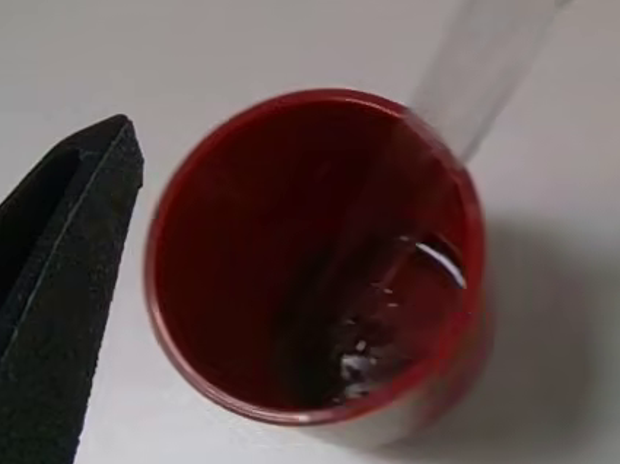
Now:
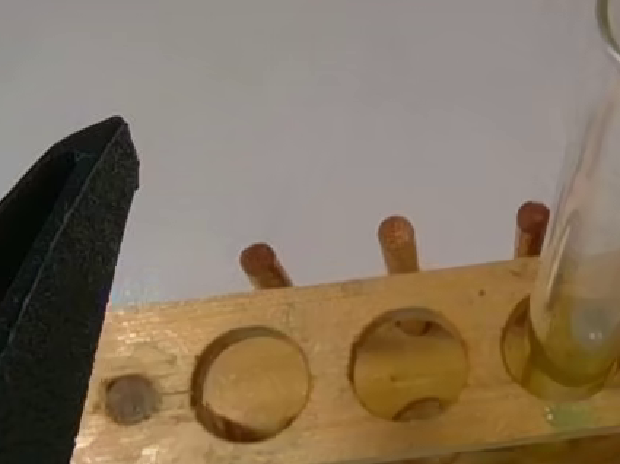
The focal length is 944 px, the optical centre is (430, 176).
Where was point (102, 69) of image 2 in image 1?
out of view
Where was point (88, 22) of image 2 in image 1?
out of view
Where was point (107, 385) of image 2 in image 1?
out of view
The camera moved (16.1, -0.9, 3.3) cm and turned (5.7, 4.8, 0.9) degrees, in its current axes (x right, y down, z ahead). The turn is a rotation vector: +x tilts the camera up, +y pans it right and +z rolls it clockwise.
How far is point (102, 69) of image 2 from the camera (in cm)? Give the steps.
Same point in image 1: out of view, so can't triangulate
Estimated depth: about 32.3 cm
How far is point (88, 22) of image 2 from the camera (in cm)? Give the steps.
Same point in image 1: out of view, so can't triangulate
Estimated depth: about 33.3 cm
